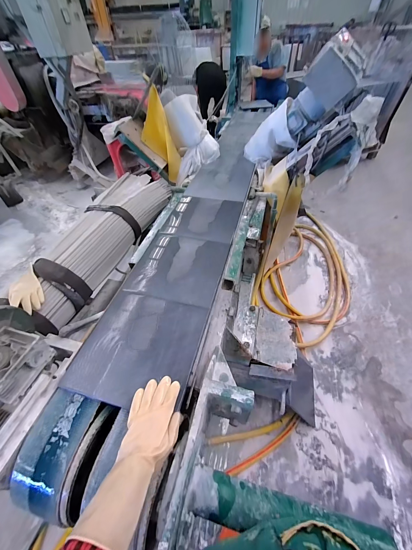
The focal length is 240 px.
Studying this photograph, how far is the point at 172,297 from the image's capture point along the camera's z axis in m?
0.732

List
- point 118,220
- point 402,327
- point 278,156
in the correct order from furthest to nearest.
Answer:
point 402,327 > point 278,156 > point 118,220

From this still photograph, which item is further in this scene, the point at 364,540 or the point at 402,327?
the point at 402,327

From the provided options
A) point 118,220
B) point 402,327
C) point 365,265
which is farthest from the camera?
point 365,265

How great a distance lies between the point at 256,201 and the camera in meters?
1.155

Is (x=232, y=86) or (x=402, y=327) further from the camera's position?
(x=232, y=86)

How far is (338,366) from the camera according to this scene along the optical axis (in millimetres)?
1313

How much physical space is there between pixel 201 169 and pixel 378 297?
4.772ft

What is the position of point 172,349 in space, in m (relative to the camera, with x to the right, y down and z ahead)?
(-0.087, 0.194, 0.622)

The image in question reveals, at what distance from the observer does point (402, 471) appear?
1.009 meters

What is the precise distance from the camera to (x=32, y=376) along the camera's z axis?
589 millimetres

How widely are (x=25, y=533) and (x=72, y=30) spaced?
2.844m

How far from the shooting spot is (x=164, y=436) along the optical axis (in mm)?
447

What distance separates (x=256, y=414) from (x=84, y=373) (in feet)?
2.961

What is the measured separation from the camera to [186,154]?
4.308 ft

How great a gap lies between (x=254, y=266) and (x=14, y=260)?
5.782 feet

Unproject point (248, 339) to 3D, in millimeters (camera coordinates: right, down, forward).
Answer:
(178, 272, 1001)

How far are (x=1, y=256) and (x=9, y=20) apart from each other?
1632mm

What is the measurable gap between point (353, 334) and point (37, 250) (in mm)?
2293

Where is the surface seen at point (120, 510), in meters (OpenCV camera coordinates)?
(-0.123, 0.338, 0.340)

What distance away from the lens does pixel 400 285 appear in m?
1.656

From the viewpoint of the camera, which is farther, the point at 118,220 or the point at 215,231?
the point at 118,220

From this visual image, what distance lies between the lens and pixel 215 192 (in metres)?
1.139
